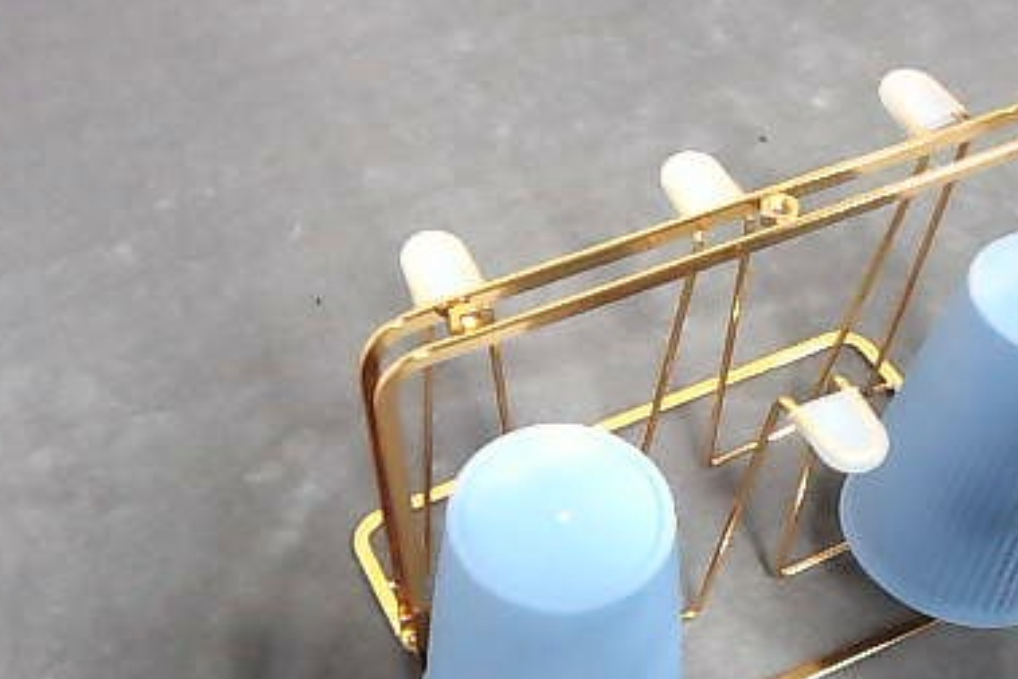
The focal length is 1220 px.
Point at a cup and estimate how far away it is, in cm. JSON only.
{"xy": [557, 642], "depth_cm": 28.5}
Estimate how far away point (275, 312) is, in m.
0.517
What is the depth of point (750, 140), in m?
0.577
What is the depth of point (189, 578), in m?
0.452
